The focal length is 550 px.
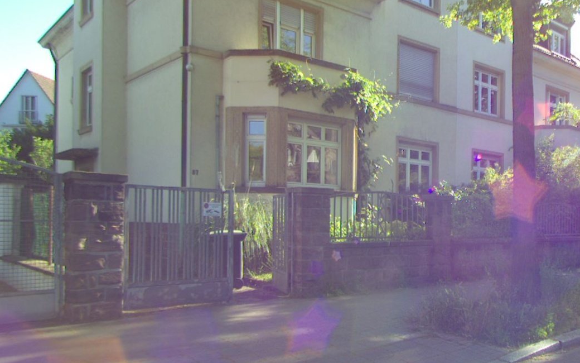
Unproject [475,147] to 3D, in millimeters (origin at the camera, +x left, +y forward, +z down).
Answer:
(-6896, 19975, -1240)

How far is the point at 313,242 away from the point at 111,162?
9.52m

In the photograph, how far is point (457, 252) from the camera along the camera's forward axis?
1152 cm

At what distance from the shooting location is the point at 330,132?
1647cm

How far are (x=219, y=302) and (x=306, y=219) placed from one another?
194cm

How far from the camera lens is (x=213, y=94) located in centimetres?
1412

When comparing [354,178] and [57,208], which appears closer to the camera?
[57,208]

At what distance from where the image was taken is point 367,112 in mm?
16119

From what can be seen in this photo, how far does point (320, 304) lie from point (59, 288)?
140 inches

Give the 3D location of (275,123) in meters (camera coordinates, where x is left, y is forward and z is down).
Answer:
(0.30, 13.64, -1.34)

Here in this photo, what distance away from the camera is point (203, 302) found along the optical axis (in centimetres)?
857

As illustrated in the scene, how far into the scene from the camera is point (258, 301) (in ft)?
28.2

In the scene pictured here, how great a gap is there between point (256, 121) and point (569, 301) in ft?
33.8

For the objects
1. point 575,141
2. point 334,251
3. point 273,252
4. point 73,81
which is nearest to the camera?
point 334,251

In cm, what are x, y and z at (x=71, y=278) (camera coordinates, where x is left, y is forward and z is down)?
(266, 727, 116)

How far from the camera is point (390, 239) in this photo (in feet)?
34.0

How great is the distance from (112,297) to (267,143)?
678 centimetres

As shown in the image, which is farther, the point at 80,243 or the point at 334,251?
the point at 334,251

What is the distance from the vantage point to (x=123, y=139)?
17.3 m

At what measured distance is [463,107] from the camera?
63.9ft

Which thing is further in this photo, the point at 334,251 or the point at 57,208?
the point at 334,251

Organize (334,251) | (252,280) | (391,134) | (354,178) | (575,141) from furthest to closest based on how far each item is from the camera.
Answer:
(575,141) → (391,134) → (354,178) → (252,280) → (334,251)

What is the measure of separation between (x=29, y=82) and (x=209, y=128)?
5036cm
